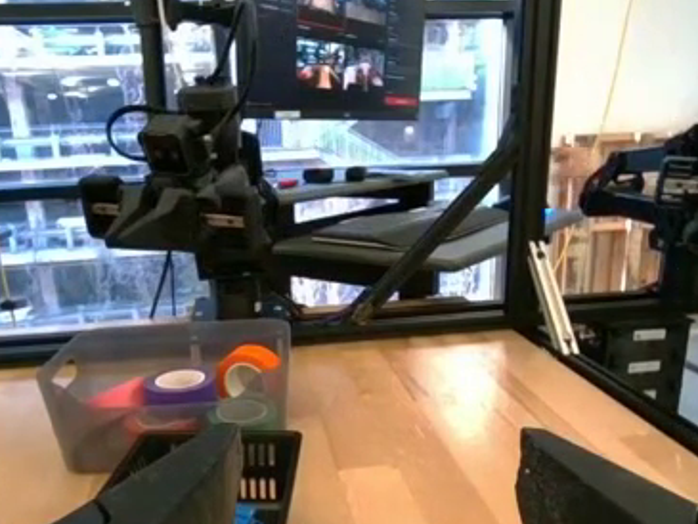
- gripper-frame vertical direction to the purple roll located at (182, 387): Down.
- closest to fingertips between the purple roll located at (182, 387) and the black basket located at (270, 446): The black basket.
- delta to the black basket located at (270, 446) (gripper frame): Left 0.043 m / down 0.157 m / forward 0.282 m.
